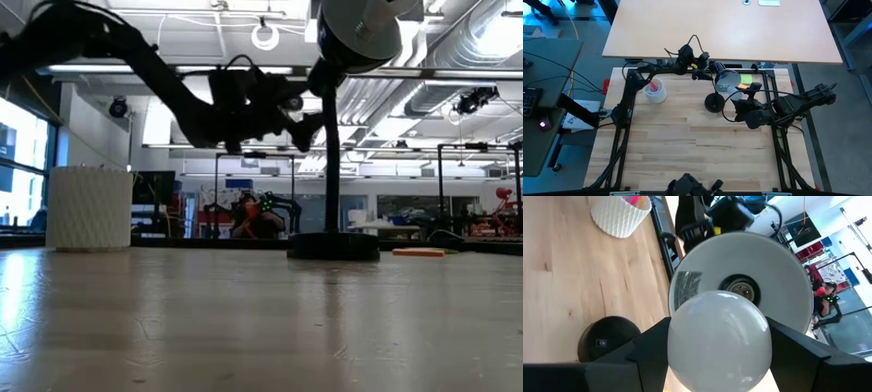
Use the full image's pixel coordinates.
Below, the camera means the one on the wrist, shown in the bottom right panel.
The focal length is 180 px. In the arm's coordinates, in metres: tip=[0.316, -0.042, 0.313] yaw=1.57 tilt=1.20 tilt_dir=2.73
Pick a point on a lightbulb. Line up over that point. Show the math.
Lightbulb: pixel (718, 339)
Where the gripper would land: (565, 390)
Error right in the picture ≈ -0.016 m (measured parallel to the ground, though from here the point appears right of the landing spot)
Error up in the picture ≈ -0.019 m (measured parallel to the ground, though from here the point appears above the landing spot)
Picture right, in the arm's axes = (cos(yaw), sin(yaw)) = (cos(1.57), sin(1.57)) = (0.001, 1.000)
Picture up, in the arm's axes = (-sin(yaw), cos(yaw)) = (-1.000, 0.001)
Move = error right · picture right + error up · picture up = -0.016 · (0.001, 1.000) + (-0.019) · (-1.000, 0.001) = (0.019, -0.016) m
Goal = tip + move = (0.316, -0.042) + (0.019, -0.016) = (0.335, -0.058) m
Distance to move = √(0.019² + (-0.016)²) = 0.025 m
Lined up to begin with (within 0.02 m)? 0.025 ≥ 0.02, so no
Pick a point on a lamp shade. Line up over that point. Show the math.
Lamp shade: pixel (763, 264)
Where the gripper would land: (565, 390)
Error right in the picture ≈ 0.055 m
Error up in the picture ≈ 0.083 m
Picture right, in the arm's axes = (cos(yaw), sin(yaw)) = (cos(1.57), sin(1.57)) = (0.001, 1.000)
Picture up, in the arm's axes = (-sin(yaw), cos(yaw)) = (-1.000, 0.001)
Move = error right · picture right + error up · picture up = 0.055 · (0.001, 1.000) + 0.083 · (-1.000, 0.001) = (-0.083, 0.055) m
Goal = tip + move = (0.316, -0.042) + (-0.083, 0.055) = (0.233, 0.013) m
Distance to move = √((-0.083)² + 0.055²) = 0.100 m
Lined up to begin with (within 0.02 m)? 0.100 ≥ 0.02, so no
